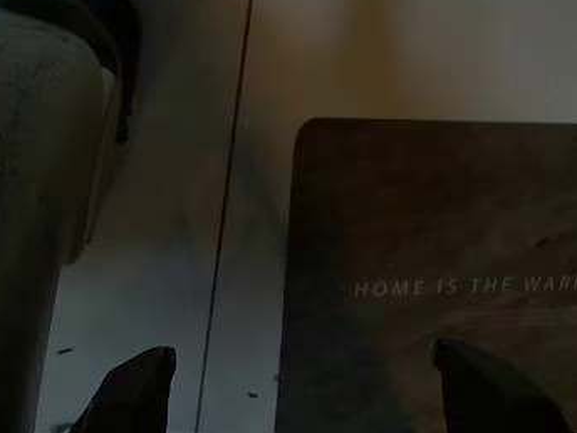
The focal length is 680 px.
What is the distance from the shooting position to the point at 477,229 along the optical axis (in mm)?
679

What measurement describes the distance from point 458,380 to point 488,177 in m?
0.587

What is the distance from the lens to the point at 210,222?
62.8 centimetres

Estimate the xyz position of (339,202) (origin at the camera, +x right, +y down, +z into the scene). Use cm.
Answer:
(4.8, -1.3, 64.5)

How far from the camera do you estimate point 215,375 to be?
67.5 cm

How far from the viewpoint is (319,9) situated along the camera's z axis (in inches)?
23.11

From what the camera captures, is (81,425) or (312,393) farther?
(312,393)

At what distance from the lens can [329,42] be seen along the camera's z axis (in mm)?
597

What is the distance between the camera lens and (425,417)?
0.731 m

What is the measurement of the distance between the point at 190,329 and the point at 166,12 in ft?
0.959

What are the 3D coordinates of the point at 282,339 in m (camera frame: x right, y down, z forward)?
(-0.006, 0.124, 0.677)

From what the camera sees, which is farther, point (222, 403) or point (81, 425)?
point (222, 403)

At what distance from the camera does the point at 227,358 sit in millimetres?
672

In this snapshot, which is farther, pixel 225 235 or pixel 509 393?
pixel 225 235

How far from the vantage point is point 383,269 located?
673mm

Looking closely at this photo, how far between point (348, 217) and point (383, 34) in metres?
0.166

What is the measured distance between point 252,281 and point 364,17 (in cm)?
25.8
